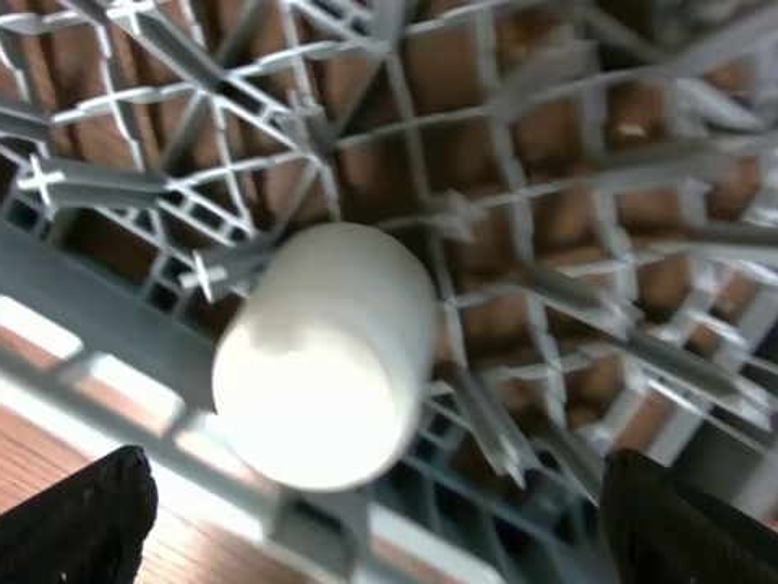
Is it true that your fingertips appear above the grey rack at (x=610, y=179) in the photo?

Nope.

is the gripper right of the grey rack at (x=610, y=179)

Nope.

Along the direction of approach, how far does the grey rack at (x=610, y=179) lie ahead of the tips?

15cm.

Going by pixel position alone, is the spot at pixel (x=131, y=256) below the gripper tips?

Nope.

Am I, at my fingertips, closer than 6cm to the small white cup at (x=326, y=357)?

Yep.

